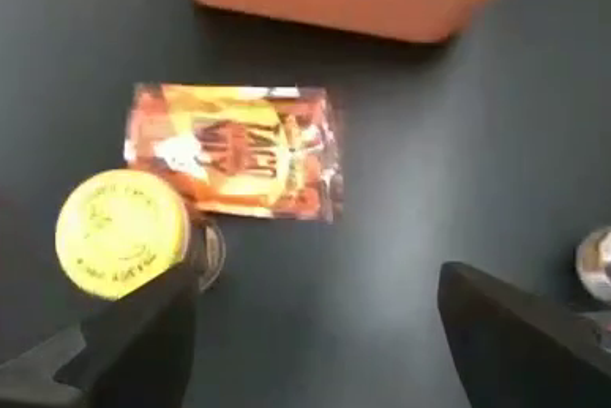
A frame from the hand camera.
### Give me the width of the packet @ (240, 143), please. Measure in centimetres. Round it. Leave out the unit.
8

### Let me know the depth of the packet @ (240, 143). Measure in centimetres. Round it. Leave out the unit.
30

